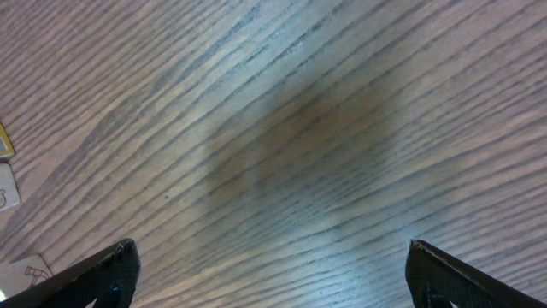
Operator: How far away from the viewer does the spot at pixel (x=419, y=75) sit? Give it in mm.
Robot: 143 mm.
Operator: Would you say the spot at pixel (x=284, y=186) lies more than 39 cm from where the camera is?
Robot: No.
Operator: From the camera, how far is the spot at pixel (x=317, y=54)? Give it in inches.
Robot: 5.8 in.
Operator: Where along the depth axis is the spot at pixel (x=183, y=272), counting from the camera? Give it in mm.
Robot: 189 mm.
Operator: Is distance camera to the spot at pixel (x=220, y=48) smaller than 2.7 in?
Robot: No.
